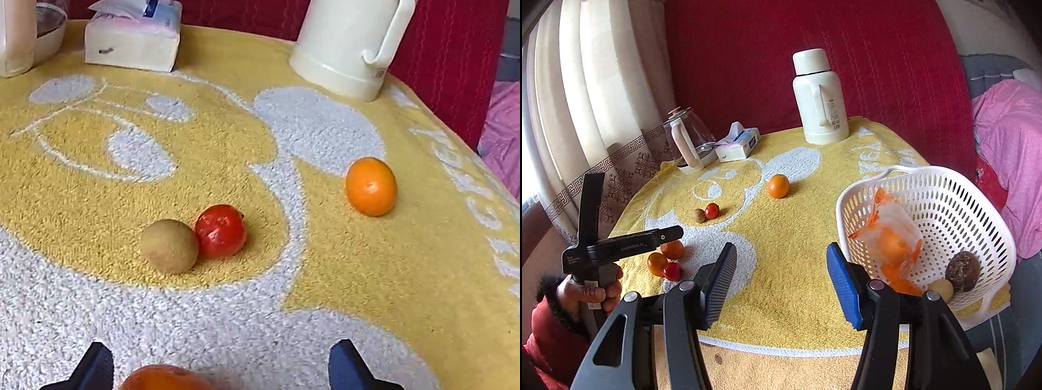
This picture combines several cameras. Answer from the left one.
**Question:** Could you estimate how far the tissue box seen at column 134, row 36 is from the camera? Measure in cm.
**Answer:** I'd estimate 32 cm.

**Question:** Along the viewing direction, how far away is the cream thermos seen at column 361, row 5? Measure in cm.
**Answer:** It's 34 cm away.

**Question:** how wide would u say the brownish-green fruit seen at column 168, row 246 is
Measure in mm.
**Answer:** Looks like 29 mm.

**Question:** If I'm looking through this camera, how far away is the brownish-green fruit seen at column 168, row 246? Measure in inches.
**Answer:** The depth is 7 in.

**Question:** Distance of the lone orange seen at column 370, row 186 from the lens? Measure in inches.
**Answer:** I'd estimate 10 in.

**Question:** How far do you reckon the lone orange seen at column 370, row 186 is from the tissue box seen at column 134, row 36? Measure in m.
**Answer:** My estimate is 0.26 m.

